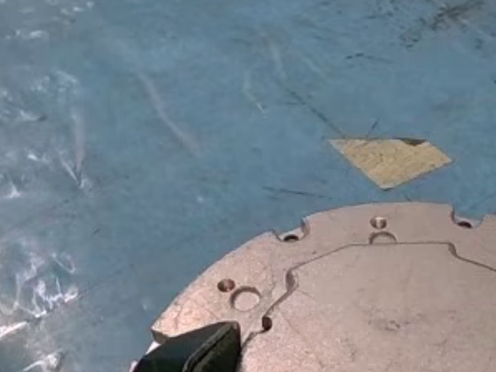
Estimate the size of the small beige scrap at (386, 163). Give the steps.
Real size ~ 2.9 cm
Edges: (352, 163), (447, 163)
Apparent size = 447 - 352 = 95 px
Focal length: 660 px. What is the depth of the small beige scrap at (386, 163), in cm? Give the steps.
Distance from the camera = focal length * real size / apparent size = 660 * 2.9 / 95 = 20.1 cm
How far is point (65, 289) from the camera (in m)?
0.169
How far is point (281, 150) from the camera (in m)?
0.203
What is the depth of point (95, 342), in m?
0.159
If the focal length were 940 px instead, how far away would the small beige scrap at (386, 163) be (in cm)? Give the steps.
Distance from the camera = focal length * real size / apparent size = 940 * 2.9 / 95 = 28.7 cm
